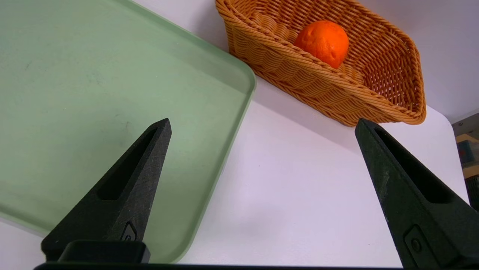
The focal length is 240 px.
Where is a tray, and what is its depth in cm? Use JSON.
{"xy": [107, 71], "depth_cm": 26.9}
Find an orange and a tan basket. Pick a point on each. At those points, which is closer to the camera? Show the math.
Orange: pixel (322, 39), depth ~ 31.0 cm
Tan basket: pixel (350, 89), depth ~ 27.3 cm
Depths: 27.3 < 31.0
Answer: tan basket
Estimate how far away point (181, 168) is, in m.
0.249
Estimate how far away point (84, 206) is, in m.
0.069
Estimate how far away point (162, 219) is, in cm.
22.2
